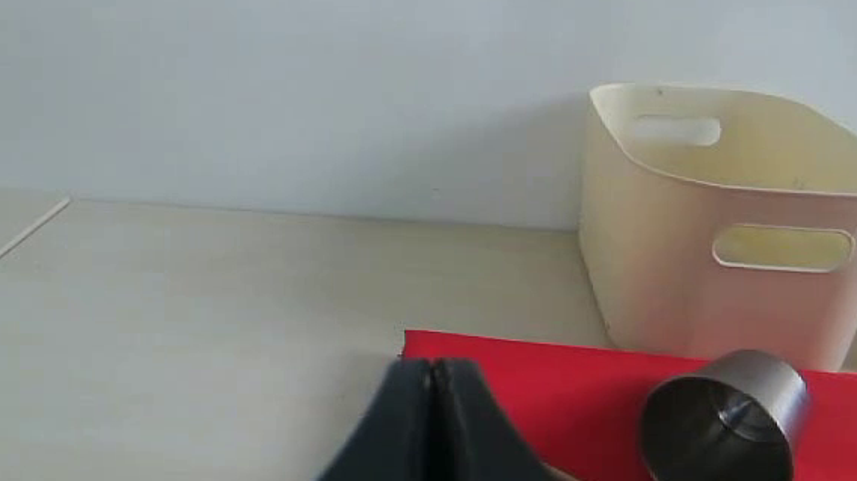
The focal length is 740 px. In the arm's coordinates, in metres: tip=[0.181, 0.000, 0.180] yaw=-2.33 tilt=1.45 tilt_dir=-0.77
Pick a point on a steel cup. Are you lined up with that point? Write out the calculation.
Steel cup: at (724, 430)
Going straight down, the gripper lands: below the image
Error right in the image ≈ 0.176 m
Error up in the image ≈ 0.221 m
Image right, in the arm's axes = (cos(yaw), sin(yaw)) = (cos(-2.33), sin(-2.33)) = (-0.688, -0.725)
Image up, in the arm's axes = (-sin(yaw), cos(yaw)) = (0.725, -0.688)
Move = error right × image right + error up × image up = 0.176 × (-0.688, -0.725) + 0.221 × (0.725, -0.688) = (0.039, -0.280) m
New position = tip + move = (0.181, 0.000) + (0.039, -0.280) = (0.220, -0.280) m
Distance to move = √(0.039² + (-0.280)²) = 0.283 m
Lined up (within 0.02 m)? 0.283 ≥ 0.02, so no
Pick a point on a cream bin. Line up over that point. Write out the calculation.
Cream bin: at (732, 219)
Going straight down, the gripper lands: below the image
Error right in the image ≈ 0.180 m
Error up in the image ≈ 0.287 m
Image right, in the arm's axes = (cos(yaw), sin(yaw)) = (cos(-2.33), sin(-2.33)) = (-0.688, -0.725)
Image up, in the arm's axes = (-sin(yaw), cos(yaw)) = (0.725, -0.688)
Move = error right × image right + error up × image up = 0.180 × (-0.688, -0.725) + 0.287 × (0.725, -0.688) = (0.084, -0.328) m
New position = tip + move = (0.181, 0.000) + (0.084, -0.328) = (0.265, -0.328) m
Distance to move = √(0.084² + (-0.328)²) = 0.339 m
Lined up already (within 0.02 m)? 0.339 ≥ 0.02, so no
